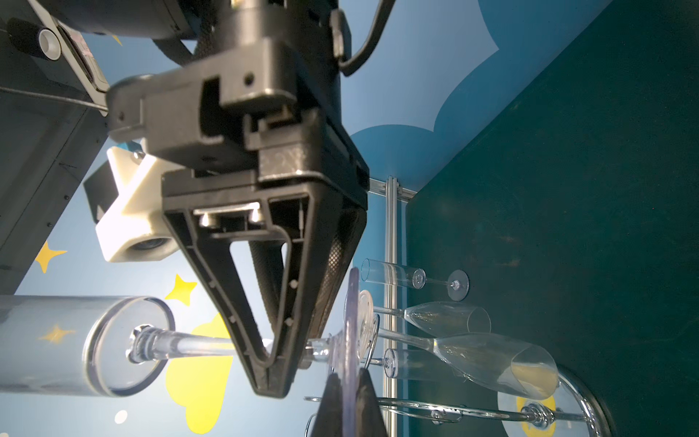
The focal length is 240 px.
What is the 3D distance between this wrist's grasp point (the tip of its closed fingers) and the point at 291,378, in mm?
30

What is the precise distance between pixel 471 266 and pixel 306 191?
0.555 metres

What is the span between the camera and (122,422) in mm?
484

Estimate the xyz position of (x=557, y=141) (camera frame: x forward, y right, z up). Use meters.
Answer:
(0.423, 0.369, 0.164)

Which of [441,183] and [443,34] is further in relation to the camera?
[441,183]

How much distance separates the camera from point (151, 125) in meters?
0.079

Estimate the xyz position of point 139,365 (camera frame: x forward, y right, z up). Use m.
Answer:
(0.116, -0.098, -0.054)

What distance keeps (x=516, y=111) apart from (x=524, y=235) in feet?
0.839

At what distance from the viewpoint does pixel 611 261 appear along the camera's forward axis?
326 millimetres

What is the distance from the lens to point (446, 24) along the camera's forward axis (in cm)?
46.0

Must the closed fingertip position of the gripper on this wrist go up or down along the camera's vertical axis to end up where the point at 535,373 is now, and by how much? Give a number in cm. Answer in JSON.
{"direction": "down", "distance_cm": 6.1}

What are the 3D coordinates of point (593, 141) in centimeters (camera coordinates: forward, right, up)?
(37.3, 37.9, 14.5)

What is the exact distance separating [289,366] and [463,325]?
12.35 inches

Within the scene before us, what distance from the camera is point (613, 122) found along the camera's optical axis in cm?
35.3

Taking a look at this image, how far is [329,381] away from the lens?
88 millimetres

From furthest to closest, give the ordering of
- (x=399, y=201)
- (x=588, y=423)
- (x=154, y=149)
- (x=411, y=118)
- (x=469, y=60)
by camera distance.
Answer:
1. (x=399, y=201)
2. (x=411, y=118)
3. (x=469, y=60)
4. (x=588, y=423)
5. (x=154, y=149)

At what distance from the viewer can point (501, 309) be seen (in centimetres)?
46.2

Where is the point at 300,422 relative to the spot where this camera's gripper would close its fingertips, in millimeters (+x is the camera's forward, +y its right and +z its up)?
(498, -106, -354)

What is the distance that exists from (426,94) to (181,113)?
632 millimetres

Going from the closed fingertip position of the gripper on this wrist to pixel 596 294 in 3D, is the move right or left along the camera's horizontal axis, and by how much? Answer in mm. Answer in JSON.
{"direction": "right", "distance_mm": 345}

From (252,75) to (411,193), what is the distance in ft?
2.846

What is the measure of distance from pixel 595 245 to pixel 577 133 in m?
0.178

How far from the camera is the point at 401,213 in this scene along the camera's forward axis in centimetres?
87.8

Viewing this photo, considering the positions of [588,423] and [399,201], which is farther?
[399,201]

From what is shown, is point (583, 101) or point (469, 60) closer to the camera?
point (583, 101)

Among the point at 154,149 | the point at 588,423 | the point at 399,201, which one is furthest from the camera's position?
the point at 399,201

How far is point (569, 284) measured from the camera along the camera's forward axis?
14.37 inches
